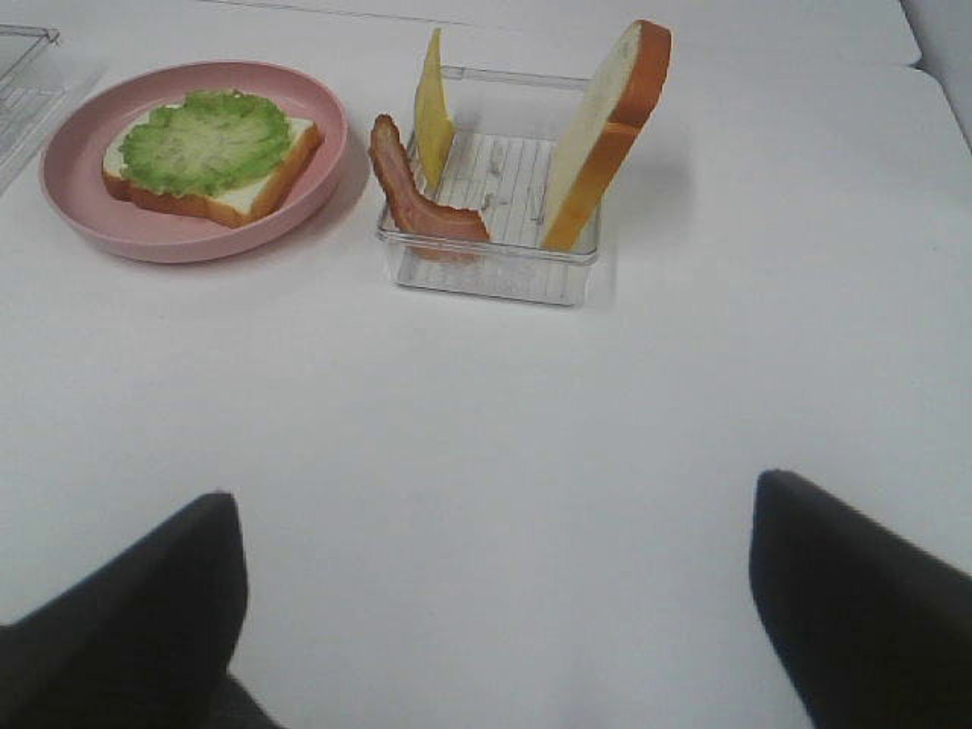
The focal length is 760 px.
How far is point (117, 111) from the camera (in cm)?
56.9
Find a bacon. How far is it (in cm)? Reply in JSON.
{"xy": [419, 216], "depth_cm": 46.6}
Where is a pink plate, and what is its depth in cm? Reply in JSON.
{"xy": [129, 231], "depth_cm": 50.4}
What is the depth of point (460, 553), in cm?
36.8
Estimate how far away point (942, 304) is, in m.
0.48
